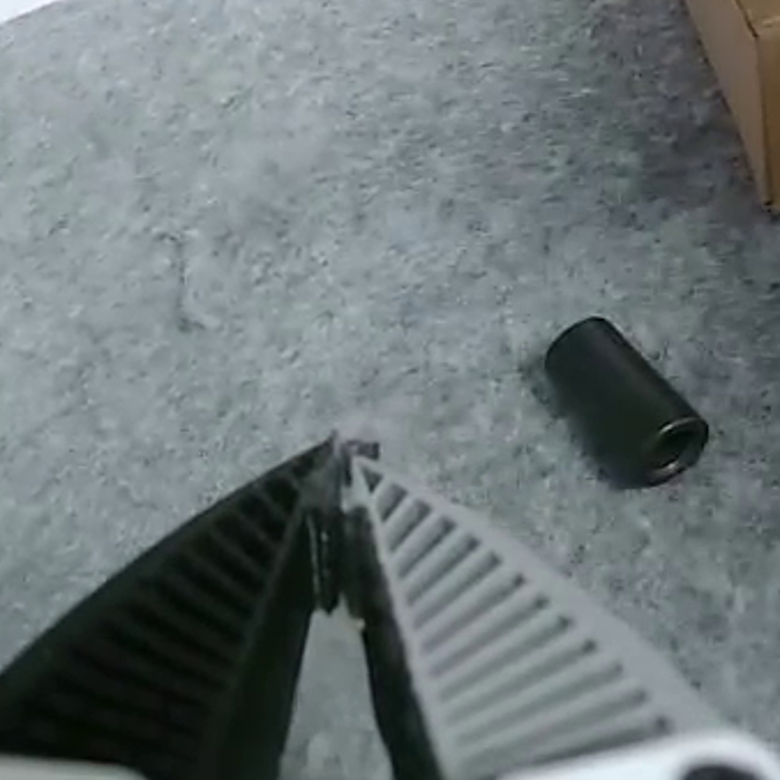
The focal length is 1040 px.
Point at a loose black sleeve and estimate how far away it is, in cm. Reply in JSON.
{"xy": [624, 402], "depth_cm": 20.4}
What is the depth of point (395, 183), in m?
0.29
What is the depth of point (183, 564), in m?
0.11
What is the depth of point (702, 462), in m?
0.20
